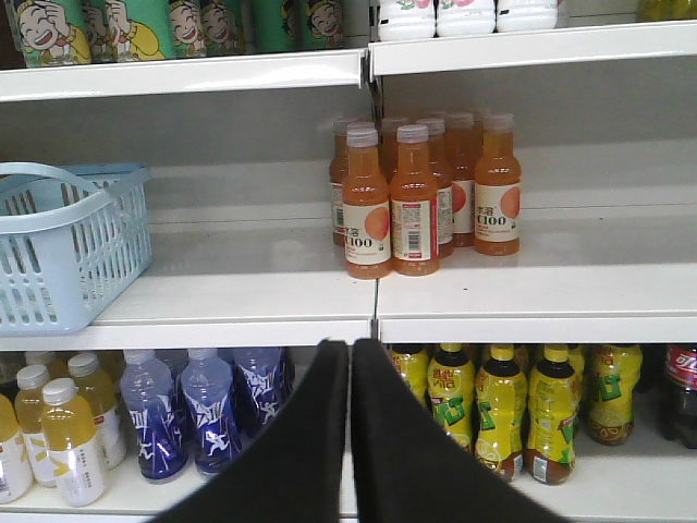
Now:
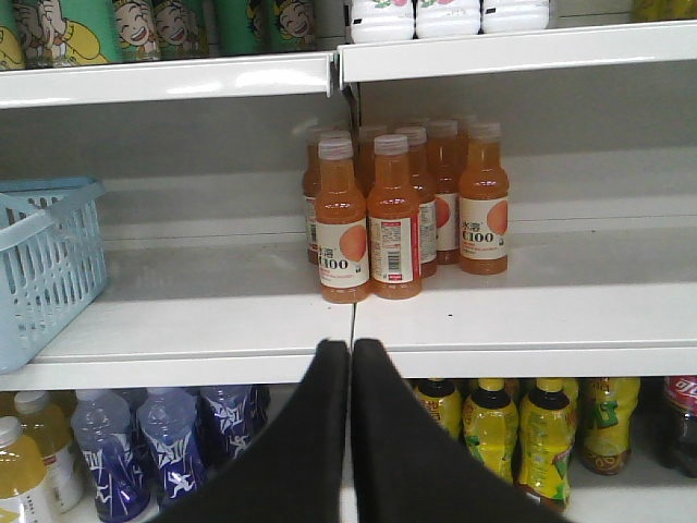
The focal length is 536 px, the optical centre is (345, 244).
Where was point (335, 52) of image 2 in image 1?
[366, 49]
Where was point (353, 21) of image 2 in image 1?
[380, 21]
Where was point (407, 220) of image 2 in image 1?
[427, 203]
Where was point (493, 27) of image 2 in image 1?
[507, 27]
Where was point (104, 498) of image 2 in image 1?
[147, 455]
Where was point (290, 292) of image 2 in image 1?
[318, 269]
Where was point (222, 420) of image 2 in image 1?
[254, 387]
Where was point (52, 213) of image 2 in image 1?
[111, 192]
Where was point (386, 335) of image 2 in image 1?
[406, 305]
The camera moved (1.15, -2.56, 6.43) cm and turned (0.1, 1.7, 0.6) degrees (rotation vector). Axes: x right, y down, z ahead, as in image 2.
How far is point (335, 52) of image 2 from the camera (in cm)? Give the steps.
Same point in image 1: (366, 49)
Lens distortion: small
Corrected for the turn = (366, 49) rotated by (-0.1, -1.7, -0.6) degrees = (348, 50)
Parallax in x = 348 − 335 = 13 px
Pixels from centre = 348 − 345 = 3 px
Depth = (focal length × move right − pixels from centre × move ahead) ÷ parallax = (536 × 1.15 − 3 × 6.43) ÷ 13 = (616.4 − 19.29) ÷ 13 = 597.11 ÷ 13 = 45.9 cm
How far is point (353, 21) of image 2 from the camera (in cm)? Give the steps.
Same point in image 1: (380, 21)
Lens distortion: small
Corrected for the turn = (380, 21) rotated by (-0.1, -1.7, -0.6) degrees = (362, 22)
Parallax in x = 362 − 353 = 9 px, too small to triangulate
Depth by eye ≈ 53.9 cm
